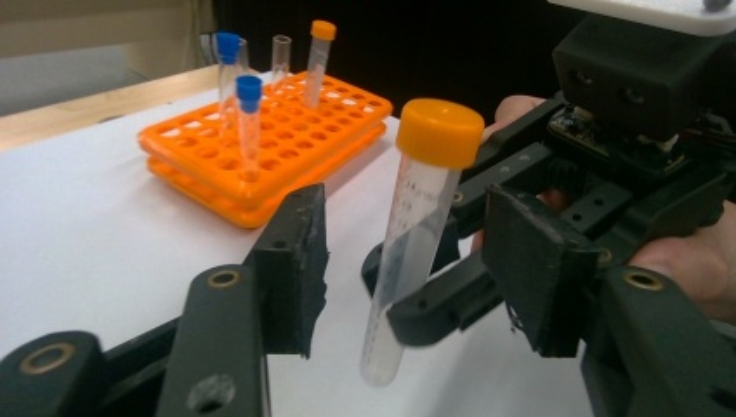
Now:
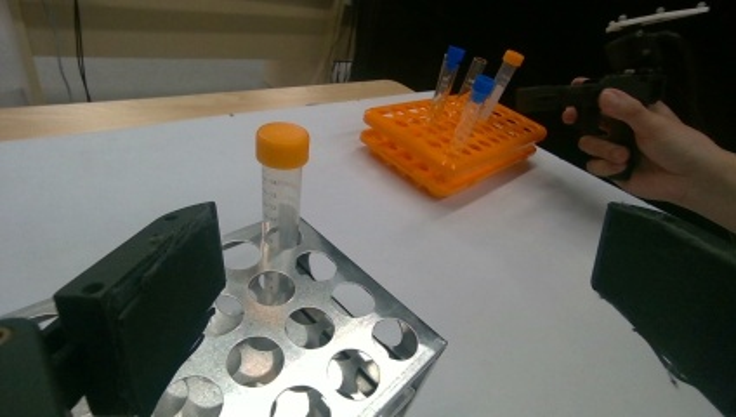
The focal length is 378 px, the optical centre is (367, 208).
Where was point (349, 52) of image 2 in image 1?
[214, 22]
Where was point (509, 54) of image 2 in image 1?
[317, 27]
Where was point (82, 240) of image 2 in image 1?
out of view
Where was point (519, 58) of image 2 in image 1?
[331, 29]
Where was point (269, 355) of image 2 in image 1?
out of view
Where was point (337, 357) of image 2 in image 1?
out of view
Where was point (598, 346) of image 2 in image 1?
[436, 391]
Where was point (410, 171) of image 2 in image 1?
[209, 202]
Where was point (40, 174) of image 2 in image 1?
out of view
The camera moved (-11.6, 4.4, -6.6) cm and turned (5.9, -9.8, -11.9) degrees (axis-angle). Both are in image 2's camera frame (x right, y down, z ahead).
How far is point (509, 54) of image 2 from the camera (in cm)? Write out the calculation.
Same point in image 1: (317, 27)
Lens distortion: small
Without the rotation = (317, 27) rotated by (-5.9, 9.8, 11.9) degrees = (415, 73)
Parallax in x = 415 - 509 = -94 px
Pixels from centre = 415 - 367 = 48 px
Depth = (focal length * move right - pixels from centre * move ahead) / parallax = (378 * (-11.6) - 48 * (-6.6)) / (-94) = (-4384.8 - (-316.8)) / (-94) = -4068 / (-94) = 43.3 cm
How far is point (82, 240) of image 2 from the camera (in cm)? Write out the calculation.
Same point in image 1: out of view, so can't triangulate
Depth by eye ~ 23.9 cm
